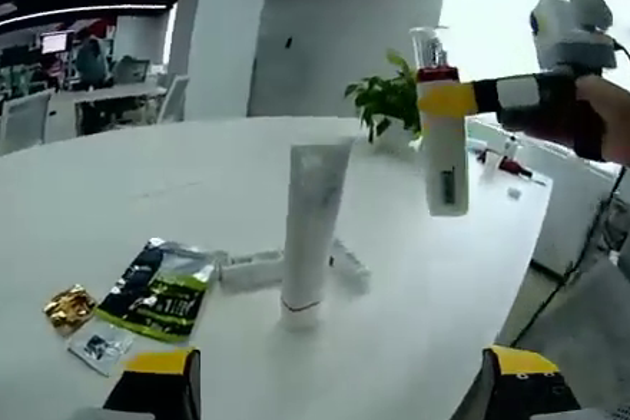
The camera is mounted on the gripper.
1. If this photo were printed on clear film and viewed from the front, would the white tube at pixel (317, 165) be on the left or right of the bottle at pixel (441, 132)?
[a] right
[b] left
b
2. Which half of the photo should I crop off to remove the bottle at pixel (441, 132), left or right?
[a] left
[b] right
b
